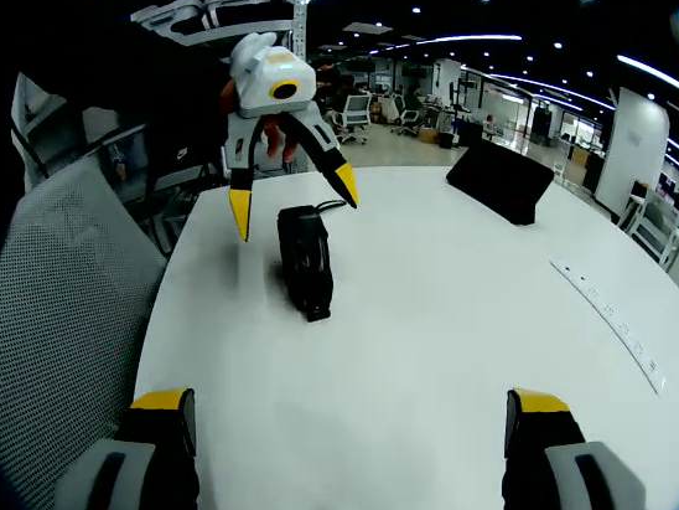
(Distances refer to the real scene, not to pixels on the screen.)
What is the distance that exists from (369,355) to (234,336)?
129 millimetres

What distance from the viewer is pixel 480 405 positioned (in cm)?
17.1

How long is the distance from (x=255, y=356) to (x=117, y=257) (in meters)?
0.22

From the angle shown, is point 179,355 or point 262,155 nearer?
point 179,355

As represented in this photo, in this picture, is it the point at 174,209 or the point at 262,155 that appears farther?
the point at 174,209

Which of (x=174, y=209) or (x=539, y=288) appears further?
(x=174, y=209)

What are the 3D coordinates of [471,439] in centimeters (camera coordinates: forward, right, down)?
(14.7, 10.3, 14.1)

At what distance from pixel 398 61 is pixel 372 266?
265.30 inches

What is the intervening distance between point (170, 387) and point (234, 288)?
5.45 inches

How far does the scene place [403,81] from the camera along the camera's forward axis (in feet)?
16.81

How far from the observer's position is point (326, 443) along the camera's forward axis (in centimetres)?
15.4

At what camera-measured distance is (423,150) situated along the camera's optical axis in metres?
3.71

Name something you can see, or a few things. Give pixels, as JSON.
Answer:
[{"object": "grey mesh chair", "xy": [48, 313]}]

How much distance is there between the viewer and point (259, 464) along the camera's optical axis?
0.14 m

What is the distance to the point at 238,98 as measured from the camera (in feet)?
0.67

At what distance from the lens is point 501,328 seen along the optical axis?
236mm

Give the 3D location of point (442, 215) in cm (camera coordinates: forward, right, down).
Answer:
(43.7, 18.2, -7.2)

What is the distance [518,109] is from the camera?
4.17 m
